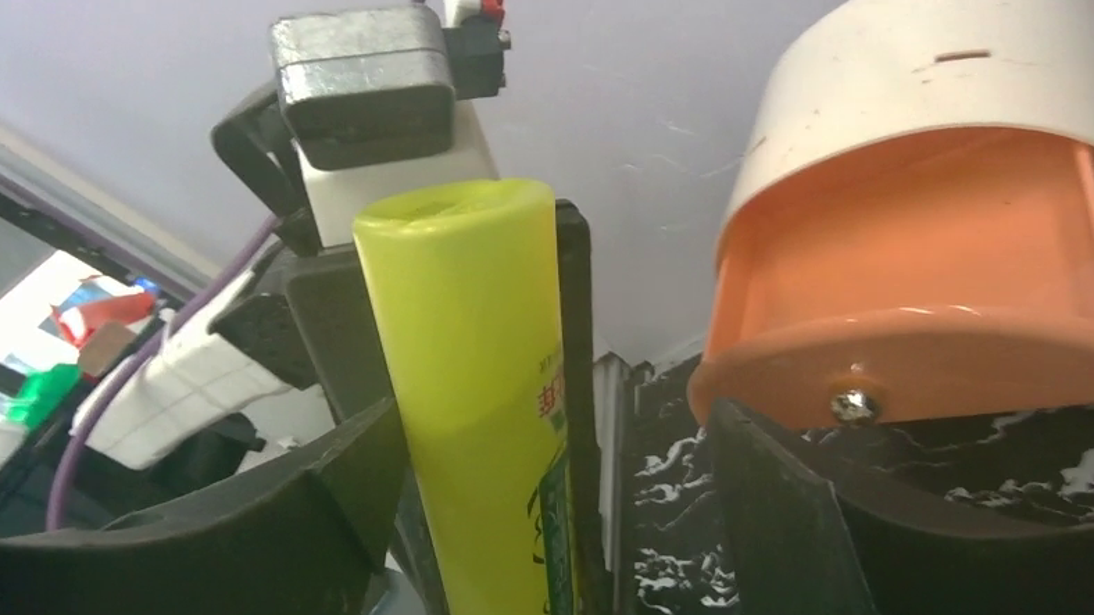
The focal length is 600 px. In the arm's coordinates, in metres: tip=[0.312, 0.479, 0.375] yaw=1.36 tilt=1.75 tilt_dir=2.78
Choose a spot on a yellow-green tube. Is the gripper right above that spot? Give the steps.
Yellow-green tube: pixel (454, 240)
Spot straight below the gripper: (560, 408)
Error right in the picture ≈ 0.018 m, after correcting for the viewing angle (in raw pixels, the point is left of the landing spot)
Error up in the picture ≈ -0.006 m, after correcting for the viewing angle (in raw pixels, the point is above the landing spot)
Picture right, in the arm's axes = (cos(yaw), sin(yaw)) = (cos(1.36), sin(1.36)) = (0.209, 0.978)
Picture up, in the arm's axes = (-sin(yaw), cos(yaw)) = (-0.978, 0.209)
Move = error right · picture right + error up · picture up = 0.018 · (0.209, 0.978) + (-0.006) · (-0.978, 0.209) = (0.010, 0.016) m
Target = tip + move = (0.312, 0.479) + (0.010, 0.016) = (0.322, 0.495) m
Distance to move = √(0.010² + 0.016²) = 0.019 m
Lined up (within 0.02 m)? 0.019 < 0.02, so yes
